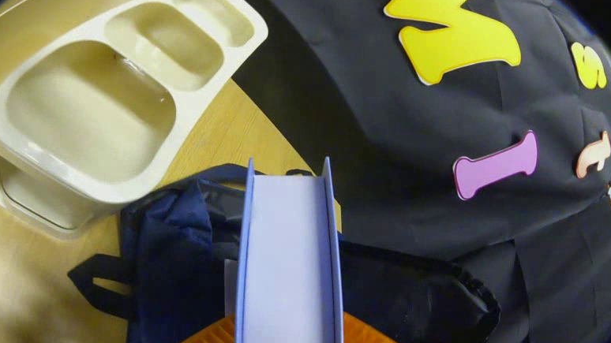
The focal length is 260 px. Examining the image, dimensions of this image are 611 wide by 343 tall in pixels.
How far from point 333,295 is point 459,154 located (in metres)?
0.567

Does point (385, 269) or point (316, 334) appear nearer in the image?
point (316, 334)

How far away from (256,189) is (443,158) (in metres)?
0.542

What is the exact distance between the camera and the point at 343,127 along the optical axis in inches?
20.62

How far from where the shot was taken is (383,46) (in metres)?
0.392

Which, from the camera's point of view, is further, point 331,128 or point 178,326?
point 331,128

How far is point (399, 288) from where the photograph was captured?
20.8cm

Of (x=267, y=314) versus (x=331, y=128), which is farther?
(x=331, y=128)

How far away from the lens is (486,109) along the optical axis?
438 millimetres

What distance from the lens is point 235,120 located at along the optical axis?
441 mm

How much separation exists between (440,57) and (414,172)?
32.0 cm

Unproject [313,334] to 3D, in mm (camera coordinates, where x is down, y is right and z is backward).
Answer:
(73, 5, -81)

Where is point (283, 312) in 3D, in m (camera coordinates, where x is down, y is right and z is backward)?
(0.065, -0.008, -0.088)

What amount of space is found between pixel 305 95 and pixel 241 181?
0.244 m

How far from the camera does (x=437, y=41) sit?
36.8cm

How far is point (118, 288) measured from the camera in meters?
0.155

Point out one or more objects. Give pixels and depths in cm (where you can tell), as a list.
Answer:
- dark blue schoolbag [177, 267]: 20.0 cm
- cream bookshelf [98, 94]
- book [289, 299]: 9.2 cm

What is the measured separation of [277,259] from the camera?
106mm
